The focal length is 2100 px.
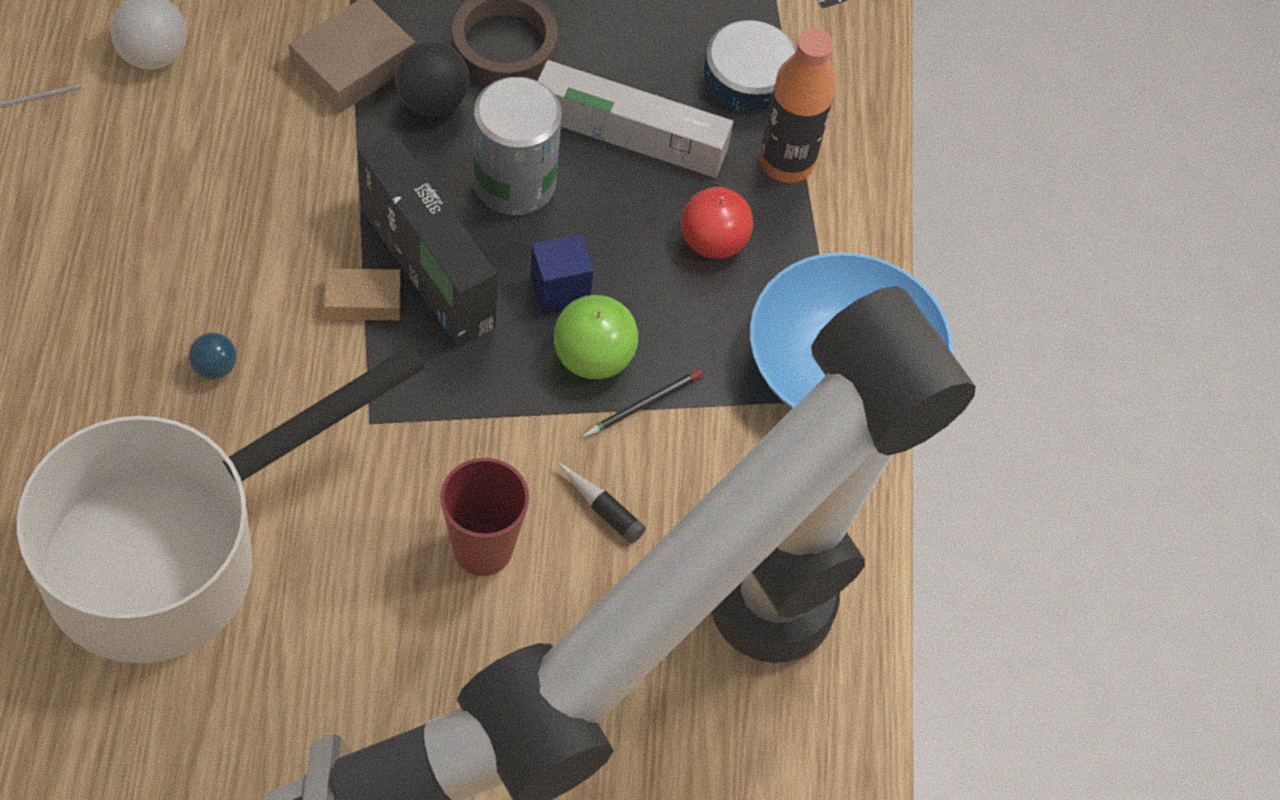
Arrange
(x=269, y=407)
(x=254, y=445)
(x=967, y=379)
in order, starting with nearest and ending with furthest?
1. (x=967, y=379)
2. (x=254, y=445)
3. (x=269, y=407)

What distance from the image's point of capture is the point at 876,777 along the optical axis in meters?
1.637

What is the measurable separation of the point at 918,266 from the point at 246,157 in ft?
3.299

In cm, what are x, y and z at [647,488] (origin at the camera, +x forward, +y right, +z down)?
(174.4, 0.6, 7.3)

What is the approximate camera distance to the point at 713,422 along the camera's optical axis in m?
1.779

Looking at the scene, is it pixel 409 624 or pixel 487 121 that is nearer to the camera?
pixel 409 624

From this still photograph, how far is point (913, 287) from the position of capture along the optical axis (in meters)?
1.809

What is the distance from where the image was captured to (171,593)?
1.660 meters

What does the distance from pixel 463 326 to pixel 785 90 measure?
343 mm

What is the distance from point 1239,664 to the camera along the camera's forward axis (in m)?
2.370

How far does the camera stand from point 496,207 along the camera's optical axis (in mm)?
1854

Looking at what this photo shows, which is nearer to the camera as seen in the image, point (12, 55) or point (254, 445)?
point (254, 445)

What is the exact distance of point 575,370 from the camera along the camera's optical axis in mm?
1758

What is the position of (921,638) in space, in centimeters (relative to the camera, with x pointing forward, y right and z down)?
(235.4, 31.5, 26.7)

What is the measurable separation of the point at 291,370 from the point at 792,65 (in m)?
0.498

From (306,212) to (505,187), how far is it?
0.180 meters

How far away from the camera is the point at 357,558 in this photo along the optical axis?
1692 mm

